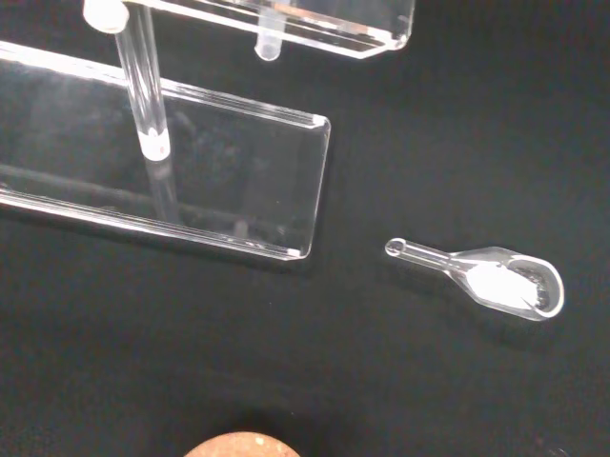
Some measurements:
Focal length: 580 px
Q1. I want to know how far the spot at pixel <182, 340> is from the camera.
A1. Roughly 31.8 cm.

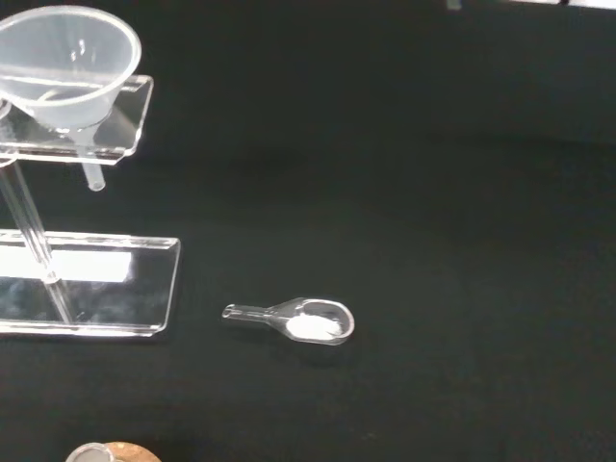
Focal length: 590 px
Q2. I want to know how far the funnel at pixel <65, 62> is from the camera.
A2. Roughly 35.8 cm.

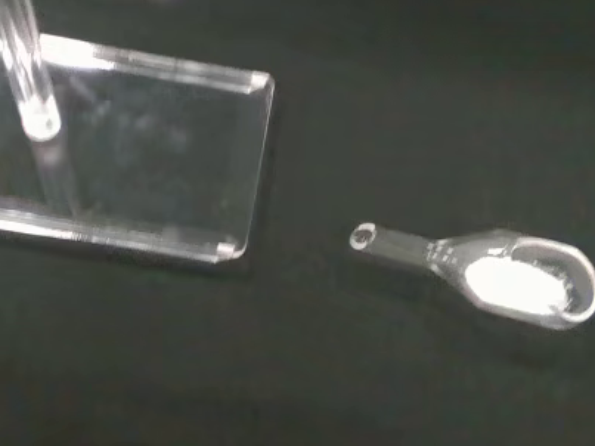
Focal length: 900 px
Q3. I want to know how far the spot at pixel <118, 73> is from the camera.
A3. Roughly 42.8 cm.

